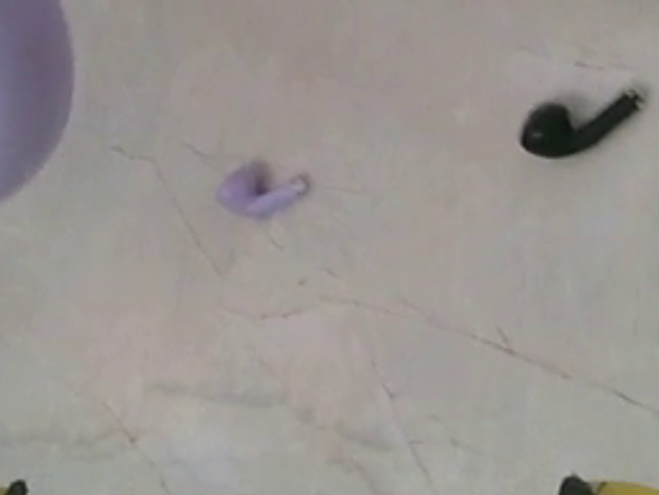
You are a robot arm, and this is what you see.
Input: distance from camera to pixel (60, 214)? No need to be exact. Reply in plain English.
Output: Its depth is about 0.41m.
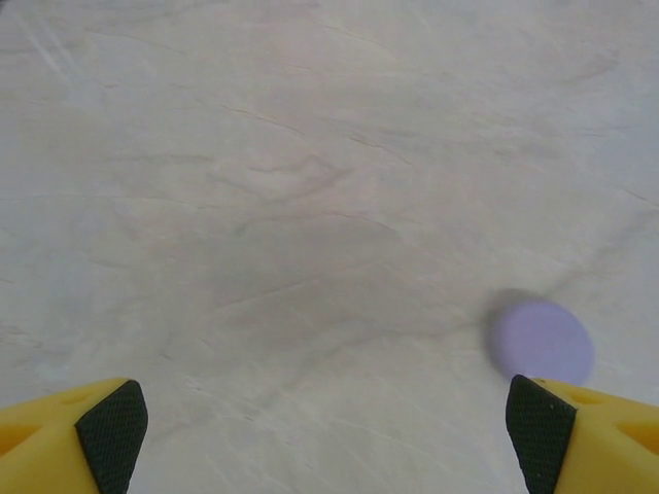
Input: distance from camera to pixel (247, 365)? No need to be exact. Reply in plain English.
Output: Its depth is about 0.22m.
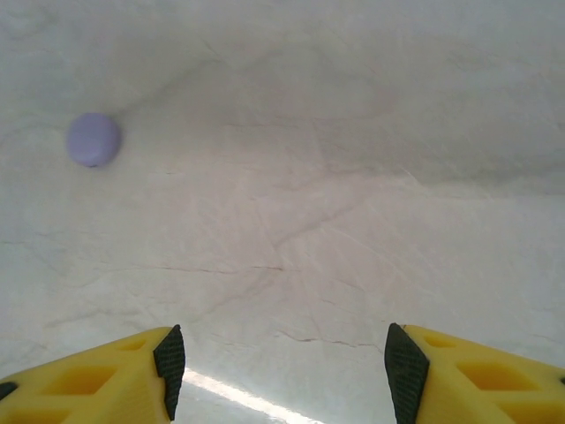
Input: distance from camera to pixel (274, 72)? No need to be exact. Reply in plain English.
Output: Its depth is about 0.28m.
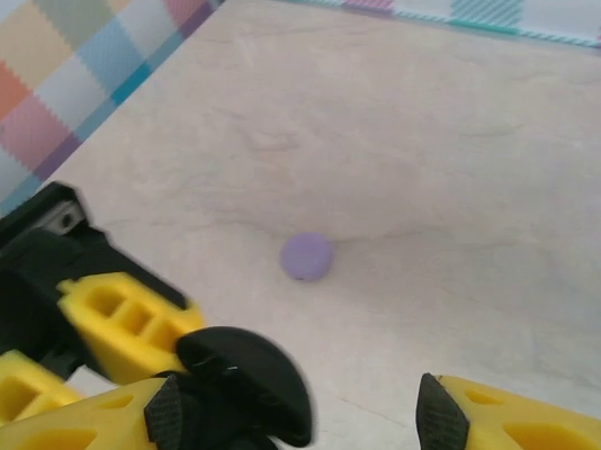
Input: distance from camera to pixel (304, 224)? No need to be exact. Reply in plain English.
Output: Its depth is about 0.47m.
